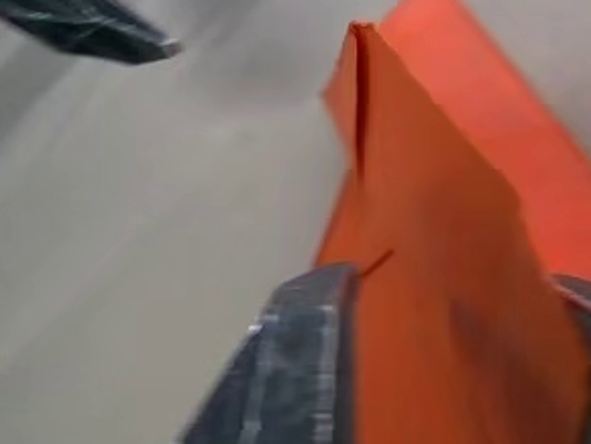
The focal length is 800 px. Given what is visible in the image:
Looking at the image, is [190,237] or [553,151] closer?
[553,151]

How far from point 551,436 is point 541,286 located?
0.057ft

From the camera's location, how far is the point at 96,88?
0.31m

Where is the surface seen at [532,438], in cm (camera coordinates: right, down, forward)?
(2.9, 2.6, 9.5)

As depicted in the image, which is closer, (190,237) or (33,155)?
(190,237)

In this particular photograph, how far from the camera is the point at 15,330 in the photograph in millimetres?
269

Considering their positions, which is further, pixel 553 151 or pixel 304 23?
pixel 304 23

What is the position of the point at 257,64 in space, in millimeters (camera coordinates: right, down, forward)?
(-11, -48, 245)

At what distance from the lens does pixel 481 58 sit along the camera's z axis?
0.569 feet

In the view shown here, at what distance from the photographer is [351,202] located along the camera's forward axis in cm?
17.6

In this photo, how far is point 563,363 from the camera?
0.270ft

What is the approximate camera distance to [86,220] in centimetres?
27.1

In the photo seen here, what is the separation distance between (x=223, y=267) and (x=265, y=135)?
0.04 meters

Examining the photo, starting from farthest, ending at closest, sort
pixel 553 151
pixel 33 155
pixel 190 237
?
pixel 33 155 → pixel 190 237 → pixel 553 151

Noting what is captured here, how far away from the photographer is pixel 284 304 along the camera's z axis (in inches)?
3.29

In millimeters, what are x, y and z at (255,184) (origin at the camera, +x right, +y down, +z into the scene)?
(-10, -10, 217)

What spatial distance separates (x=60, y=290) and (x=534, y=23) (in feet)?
0.55

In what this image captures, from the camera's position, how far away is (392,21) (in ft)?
0.66

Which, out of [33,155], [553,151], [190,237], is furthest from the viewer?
[33,155]

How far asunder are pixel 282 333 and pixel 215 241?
143mm

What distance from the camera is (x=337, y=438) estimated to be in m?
0.07

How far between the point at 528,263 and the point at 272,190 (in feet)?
0.38

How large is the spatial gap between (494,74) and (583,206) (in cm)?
4.6
